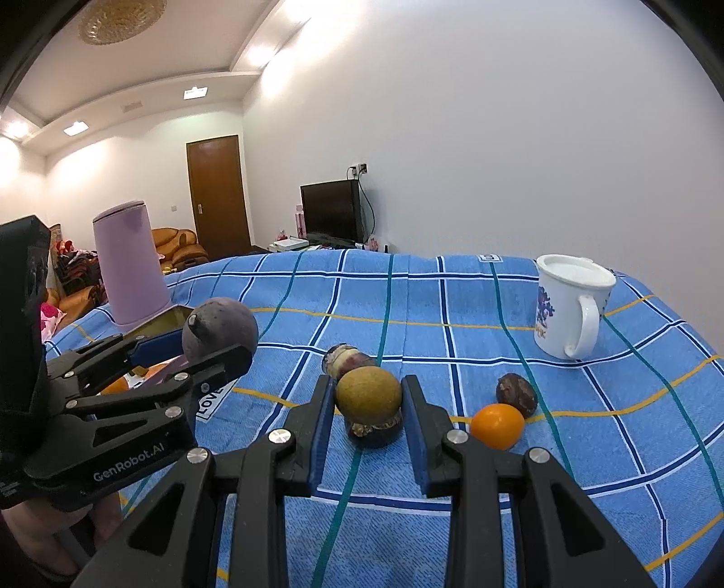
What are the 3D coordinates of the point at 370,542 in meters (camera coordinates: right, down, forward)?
(0.003, 0.128, 0.115)

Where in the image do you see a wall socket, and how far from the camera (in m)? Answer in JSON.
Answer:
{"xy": [361, 169], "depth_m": 1.744}

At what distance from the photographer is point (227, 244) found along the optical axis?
397.8 centimetres

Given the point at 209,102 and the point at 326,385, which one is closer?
the point at 326,385

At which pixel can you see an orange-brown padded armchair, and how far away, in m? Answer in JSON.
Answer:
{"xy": [179, 247], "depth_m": 3.074}

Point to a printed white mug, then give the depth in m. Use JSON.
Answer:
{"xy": [568, 308], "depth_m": 0.224}

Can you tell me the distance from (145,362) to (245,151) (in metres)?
4.59

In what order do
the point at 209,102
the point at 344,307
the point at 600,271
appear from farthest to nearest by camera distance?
the point at 209,102 → the point at 344,307 → the point at 600,271

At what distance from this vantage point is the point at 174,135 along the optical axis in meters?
2.82

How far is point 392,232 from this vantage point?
1.74m

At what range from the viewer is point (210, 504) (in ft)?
0.17

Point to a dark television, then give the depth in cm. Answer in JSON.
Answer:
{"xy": [333, 211], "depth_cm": 194.5}

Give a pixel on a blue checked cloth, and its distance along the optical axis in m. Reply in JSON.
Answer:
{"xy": [453, 317], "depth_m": 0.351}

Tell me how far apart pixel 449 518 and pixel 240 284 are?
0.44 metres

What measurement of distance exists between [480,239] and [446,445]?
4.505ft

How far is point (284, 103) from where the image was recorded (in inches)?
88.79

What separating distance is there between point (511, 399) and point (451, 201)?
53.24 inches

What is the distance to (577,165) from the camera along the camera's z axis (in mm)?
750

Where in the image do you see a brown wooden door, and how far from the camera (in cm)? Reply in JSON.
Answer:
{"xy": [220, 197], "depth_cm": 364.3}

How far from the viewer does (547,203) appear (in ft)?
3.05

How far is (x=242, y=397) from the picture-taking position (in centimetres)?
23.5

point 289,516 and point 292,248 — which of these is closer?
point 289,516

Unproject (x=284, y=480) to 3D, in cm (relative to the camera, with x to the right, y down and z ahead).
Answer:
(-2.2, 4.5, 6.3)
